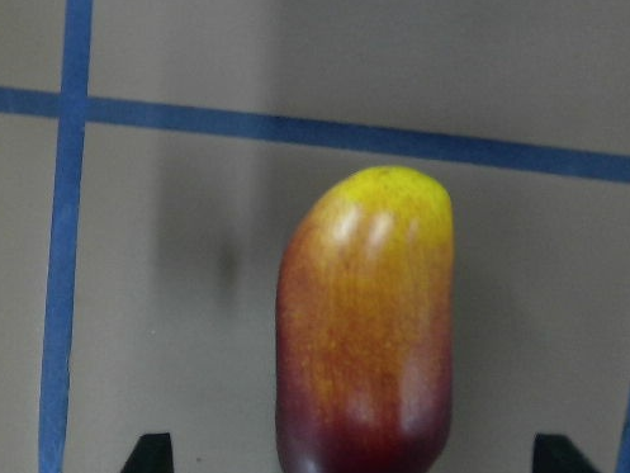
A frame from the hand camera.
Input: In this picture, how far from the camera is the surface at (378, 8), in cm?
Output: roughly 21.6cm
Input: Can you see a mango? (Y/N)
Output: Y
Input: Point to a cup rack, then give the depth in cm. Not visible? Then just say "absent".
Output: absent
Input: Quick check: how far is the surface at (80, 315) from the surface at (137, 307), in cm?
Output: roughly 2.3cm
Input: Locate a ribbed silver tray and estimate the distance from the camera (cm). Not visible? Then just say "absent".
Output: absent
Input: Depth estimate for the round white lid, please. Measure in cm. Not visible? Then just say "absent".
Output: absent
